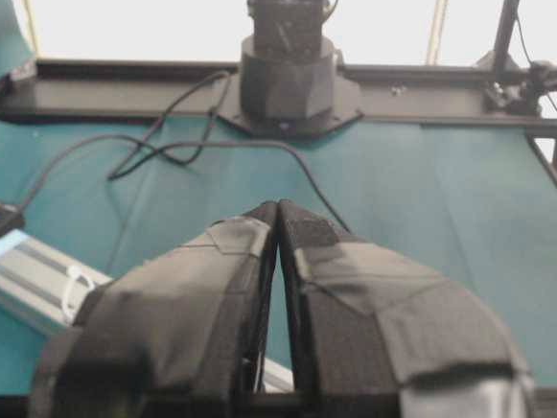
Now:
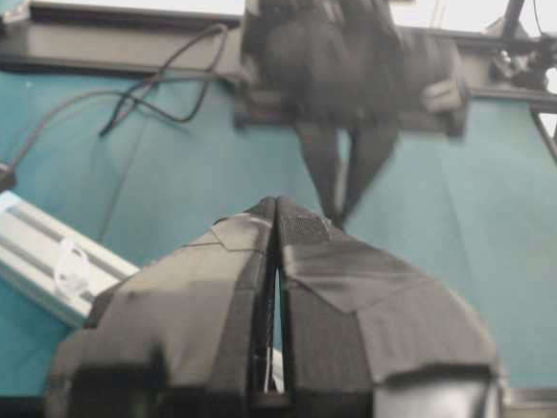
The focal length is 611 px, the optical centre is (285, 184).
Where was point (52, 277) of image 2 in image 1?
[60, 307]
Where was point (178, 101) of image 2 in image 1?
[182, 142]
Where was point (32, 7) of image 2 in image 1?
[39, 64]
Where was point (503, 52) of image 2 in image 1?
[495, 84]
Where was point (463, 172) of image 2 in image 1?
[463, 194]
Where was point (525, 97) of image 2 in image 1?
[519, 123]
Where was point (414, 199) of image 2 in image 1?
[416, 222]
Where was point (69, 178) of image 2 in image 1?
[76, 217]
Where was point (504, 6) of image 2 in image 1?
[493, 40]
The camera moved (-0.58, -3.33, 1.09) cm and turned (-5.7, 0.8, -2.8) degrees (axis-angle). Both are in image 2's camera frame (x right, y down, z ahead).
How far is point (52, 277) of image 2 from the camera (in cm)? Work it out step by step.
In image 1: (60, 307)
Lens distortion: small
With the camera's turn undone = (60, 307) rotated by (5.7, -0.8, 2.8) degrees = (49, 234)
Parallax in y = 234 − 277 = -43 px
Pixels from centre = 234 − 184 = 50 px
Depth = (focal length × move down − pixels from centre × move ahead) ÷ parallax = (611 × (-3.33) − 50 × 1.09) ÷ (-43) = (-2034.63 − 54.5) ÷ (-43) = -2089.13 ÷ (-43) = 48.6 cm
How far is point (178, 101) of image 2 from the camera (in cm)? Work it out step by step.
In image 1: (182, 142)
Lens distortion: small
With the camera's turn undone = (182, 142) rotated by (5.7, -0.8, 2.8) degrees = (176, 75)
Parallax in y = 75 − 101 = -26 px
Pixels from centre = 75 − 184 = -109 px
Depth = (focal length × move down − pixels from centre × move ahead) ÷ parallax = (611 × (-3.33) − (-109) × 1.09) ÷ (-26) = (-2034.63 − (-118.81)) ÷ (-26) = -1915.82 ÷ (-26) = 73.7 cm
